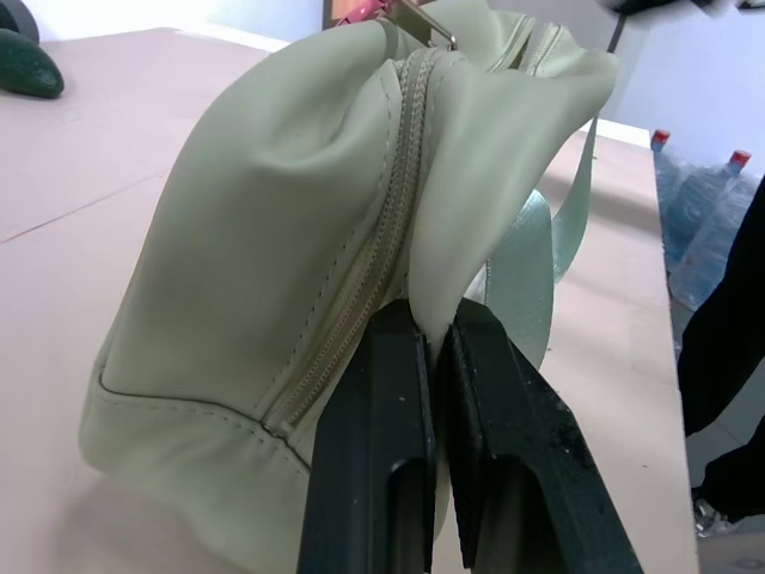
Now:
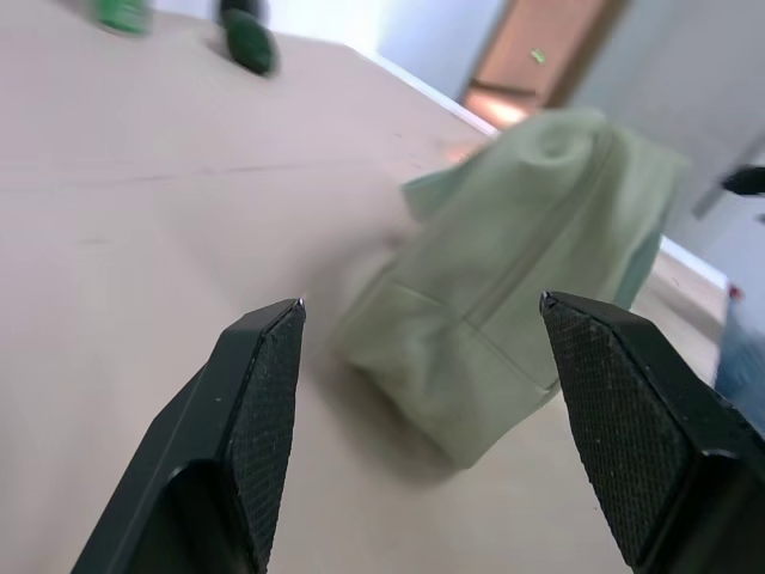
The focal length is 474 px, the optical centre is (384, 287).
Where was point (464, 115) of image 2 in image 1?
hidden
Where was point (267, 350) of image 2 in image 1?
on the gripper
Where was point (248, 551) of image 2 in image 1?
on the gripper
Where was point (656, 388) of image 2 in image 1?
on the gripper
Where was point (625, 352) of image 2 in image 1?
on the gripper
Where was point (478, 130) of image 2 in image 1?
hidden
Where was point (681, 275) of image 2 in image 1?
[604, 147]
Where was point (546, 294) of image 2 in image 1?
on the gripper
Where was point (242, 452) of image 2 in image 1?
on the gripper
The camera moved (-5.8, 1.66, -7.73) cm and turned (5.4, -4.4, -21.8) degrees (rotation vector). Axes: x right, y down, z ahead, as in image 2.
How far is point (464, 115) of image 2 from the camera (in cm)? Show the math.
Match in image 1: hidden, so can't triangulate
Depth ~ 85.4 cm
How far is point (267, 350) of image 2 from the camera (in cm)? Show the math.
Match in image 1: it moves with the camera, so can't triangulate
Depth ~ 7.6 cm
